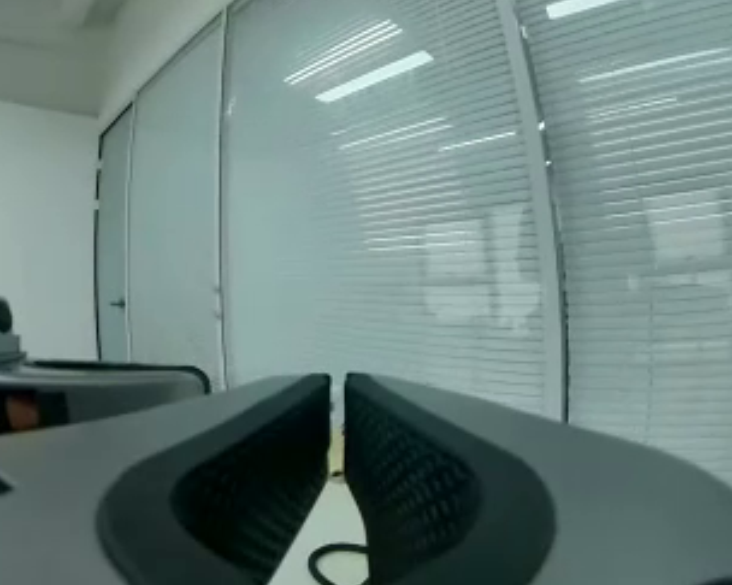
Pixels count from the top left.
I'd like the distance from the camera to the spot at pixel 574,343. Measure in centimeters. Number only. 64
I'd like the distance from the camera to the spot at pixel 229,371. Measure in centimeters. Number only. 133
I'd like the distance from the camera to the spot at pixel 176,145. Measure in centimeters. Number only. 151
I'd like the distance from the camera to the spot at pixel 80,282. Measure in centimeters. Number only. 255
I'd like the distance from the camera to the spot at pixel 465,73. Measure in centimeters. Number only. 68
